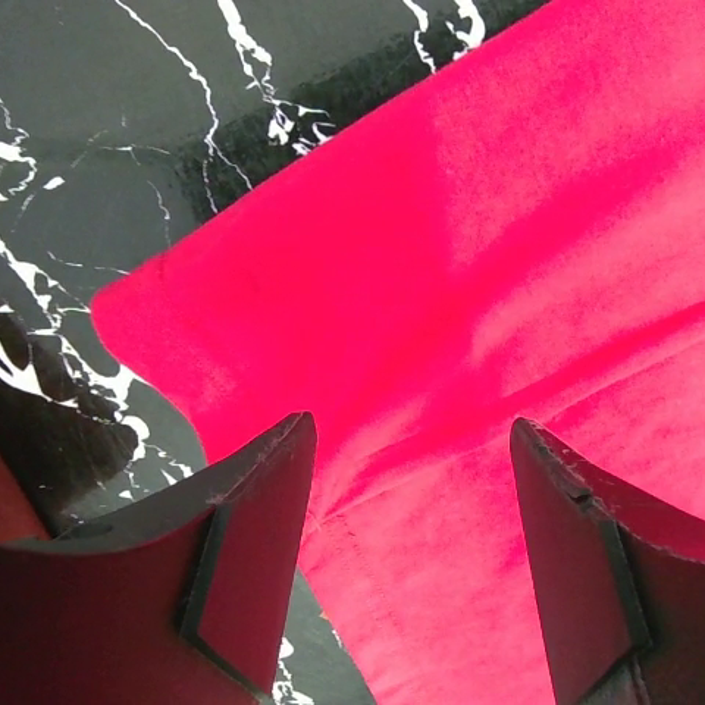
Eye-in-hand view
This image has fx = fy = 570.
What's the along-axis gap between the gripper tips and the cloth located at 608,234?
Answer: 6.2 cm
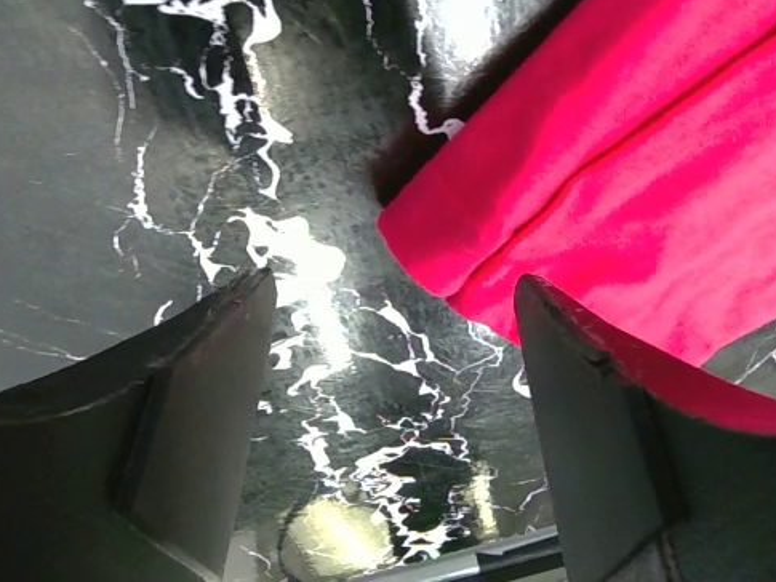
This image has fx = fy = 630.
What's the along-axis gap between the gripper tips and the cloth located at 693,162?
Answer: 3.9 cm
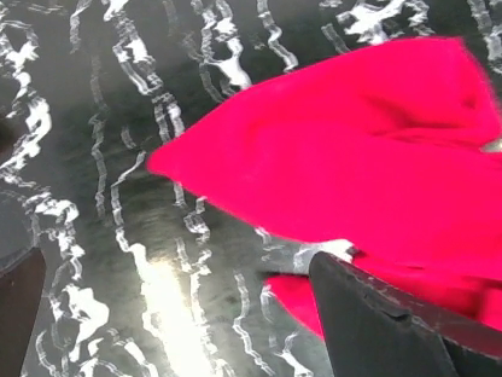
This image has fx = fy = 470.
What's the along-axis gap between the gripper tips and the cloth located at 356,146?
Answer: 13.2 cm
